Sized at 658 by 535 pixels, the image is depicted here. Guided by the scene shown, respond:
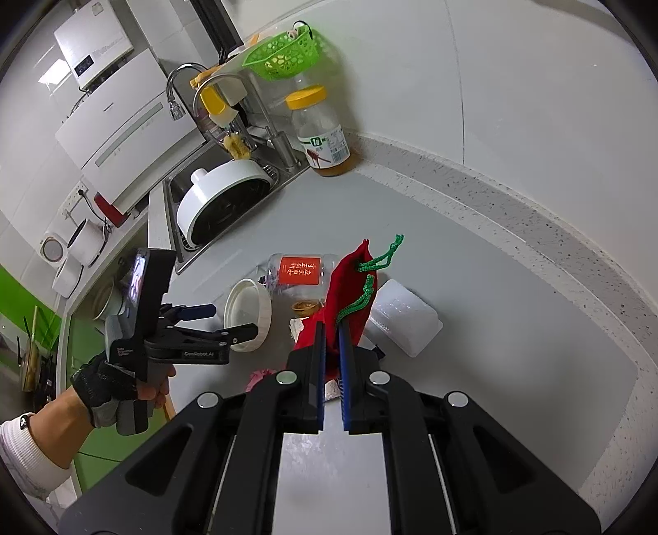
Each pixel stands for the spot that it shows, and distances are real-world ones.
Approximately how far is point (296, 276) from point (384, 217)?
0.178 m

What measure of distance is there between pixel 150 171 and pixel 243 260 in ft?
3.019

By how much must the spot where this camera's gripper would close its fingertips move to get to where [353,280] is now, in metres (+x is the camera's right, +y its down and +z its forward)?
(0.013, -0.028, 0.011)

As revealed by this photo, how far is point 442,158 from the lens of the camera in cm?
32.0

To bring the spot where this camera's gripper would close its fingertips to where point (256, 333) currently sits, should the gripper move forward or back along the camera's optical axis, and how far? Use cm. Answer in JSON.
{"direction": "forward", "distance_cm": 14.3}

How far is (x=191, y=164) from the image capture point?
0.940 meters

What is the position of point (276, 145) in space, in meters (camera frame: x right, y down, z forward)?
(-0.113, -0.261, 0.497)

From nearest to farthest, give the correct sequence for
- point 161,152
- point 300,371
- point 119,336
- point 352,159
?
point 300,371, point 119,336, point 352,159, point 161,152

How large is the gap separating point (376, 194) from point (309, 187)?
0.143 metres

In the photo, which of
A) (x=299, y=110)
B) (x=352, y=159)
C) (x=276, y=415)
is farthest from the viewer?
(x=352, y=159)

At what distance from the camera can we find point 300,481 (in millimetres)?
202

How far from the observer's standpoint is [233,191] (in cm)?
53.0

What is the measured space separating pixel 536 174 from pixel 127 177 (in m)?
1.320

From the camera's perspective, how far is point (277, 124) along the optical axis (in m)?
0.690

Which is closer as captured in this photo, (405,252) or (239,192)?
(405,252)

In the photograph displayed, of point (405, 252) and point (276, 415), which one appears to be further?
point (405, 252)

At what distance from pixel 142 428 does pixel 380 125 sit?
1.806 ft

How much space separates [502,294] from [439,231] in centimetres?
12.7

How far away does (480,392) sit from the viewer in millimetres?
203

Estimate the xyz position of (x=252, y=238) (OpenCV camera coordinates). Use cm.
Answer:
(-13.8, -5.0, 44.5)

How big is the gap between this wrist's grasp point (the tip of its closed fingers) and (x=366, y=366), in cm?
4.7

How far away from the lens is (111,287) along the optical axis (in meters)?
1.180

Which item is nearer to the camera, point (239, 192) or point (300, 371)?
point (300, 371)

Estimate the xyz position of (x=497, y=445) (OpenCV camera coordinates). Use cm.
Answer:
(4.4, 4.6, 4.2)

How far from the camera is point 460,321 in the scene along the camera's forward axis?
254mm

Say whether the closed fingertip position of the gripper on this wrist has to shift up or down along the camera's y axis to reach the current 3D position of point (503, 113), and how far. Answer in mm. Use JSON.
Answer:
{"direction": "up", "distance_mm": 200}

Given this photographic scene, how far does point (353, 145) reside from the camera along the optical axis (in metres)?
0.464
